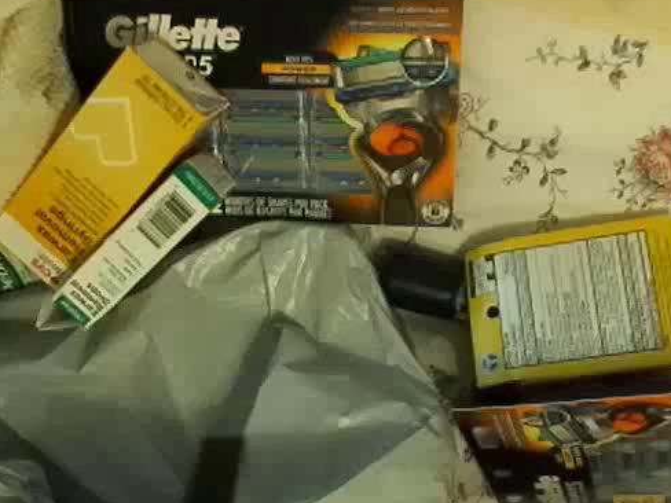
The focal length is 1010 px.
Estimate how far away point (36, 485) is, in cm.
51.8
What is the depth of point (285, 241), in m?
0.53
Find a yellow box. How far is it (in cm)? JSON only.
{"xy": [153, 103], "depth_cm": 47.5}
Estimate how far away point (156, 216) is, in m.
0.50
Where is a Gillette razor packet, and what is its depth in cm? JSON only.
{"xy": [323, 48], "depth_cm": 50.0}
